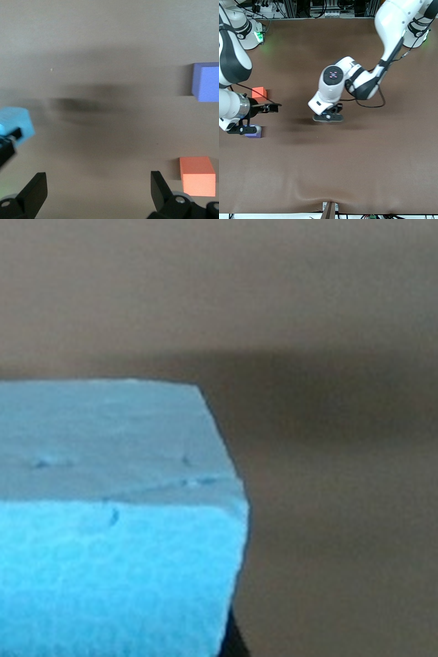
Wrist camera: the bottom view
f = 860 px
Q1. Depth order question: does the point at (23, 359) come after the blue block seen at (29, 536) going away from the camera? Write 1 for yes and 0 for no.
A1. 1

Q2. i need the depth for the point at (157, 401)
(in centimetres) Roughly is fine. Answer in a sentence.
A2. Looking through the camera, the point at (157, 401) is about 14 centimetres away.

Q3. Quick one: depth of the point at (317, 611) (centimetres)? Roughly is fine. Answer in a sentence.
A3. From where the picture was taken, the point at (317, 611) is about 30 centimetres away.

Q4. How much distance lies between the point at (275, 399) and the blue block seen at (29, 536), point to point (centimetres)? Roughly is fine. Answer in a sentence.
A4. The actual distance between the point at (275, 399) and the blue block seen at (29, 536) is close to 17 centimetres.

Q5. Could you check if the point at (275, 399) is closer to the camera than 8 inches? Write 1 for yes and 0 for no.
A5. 0

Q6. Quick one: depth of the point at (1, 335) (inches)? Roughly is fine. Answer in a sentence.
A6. In this image, the depth of the point at (1, 335) is roughly 10 inches.

